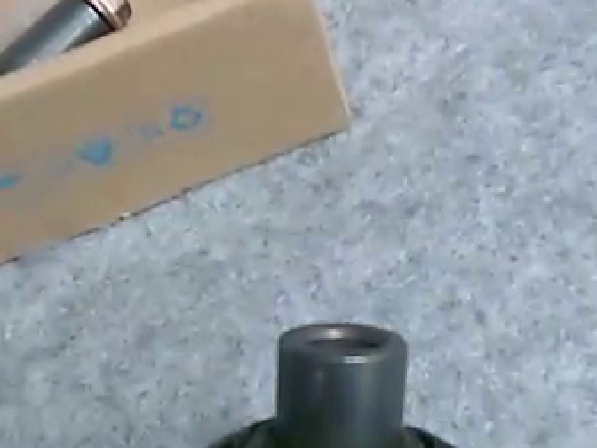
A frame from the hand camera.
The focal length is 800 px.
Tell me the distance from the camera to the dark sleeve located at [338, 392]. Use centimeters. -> Around 12 cm.
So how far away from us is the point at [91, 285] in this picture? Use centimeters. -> Around 21 cm.
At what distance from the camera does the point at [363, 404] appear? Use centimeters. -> Around 12 cm.
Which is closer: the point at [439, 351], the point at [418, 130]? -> The point at [439, 351].
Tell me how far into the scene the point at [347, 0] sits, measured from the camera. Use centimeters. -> Around 24 cm.
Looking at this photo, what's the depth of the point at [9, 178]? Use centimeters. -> Around 20 cm.
